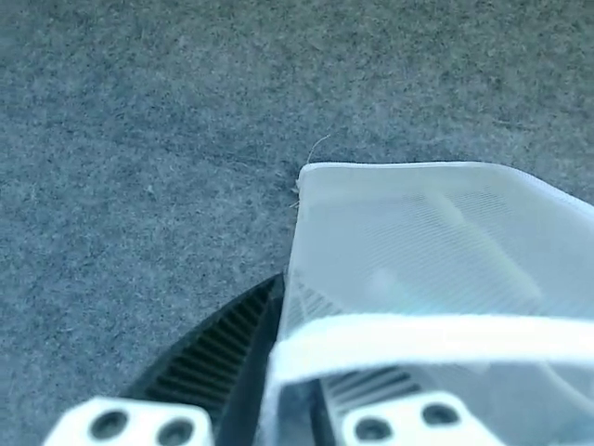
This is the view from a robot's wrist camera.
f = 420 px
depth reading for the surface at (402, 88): 28.0cm
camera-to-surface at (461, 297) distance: 24.3cm
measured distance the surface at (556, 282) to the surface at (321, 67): 20.0cm
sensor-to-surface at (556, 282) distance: 24.6cm
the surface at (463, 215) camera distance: 25.5cm
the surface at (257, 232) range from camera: 27.8cm
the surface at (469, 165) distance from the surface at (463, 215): 3.5cm
